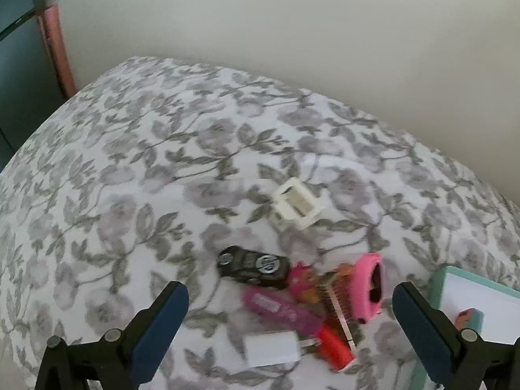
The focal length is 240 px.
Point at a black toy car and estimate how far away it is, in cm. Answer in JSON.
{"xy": [254, 267], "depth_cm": 21.8}
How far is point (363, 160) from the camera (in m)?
0.340
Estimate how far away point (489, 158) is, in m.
0.365
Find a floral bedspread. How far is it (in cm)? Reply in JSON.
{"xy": [132, 188], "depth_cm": 27.6}
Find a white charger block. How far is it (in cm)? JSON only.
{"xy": [271, 349], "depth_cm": 17.0}
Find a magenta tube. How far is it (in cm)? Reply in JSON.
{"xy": [278, 308], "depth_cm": 20.6}
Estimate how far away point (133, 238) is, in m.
0.242
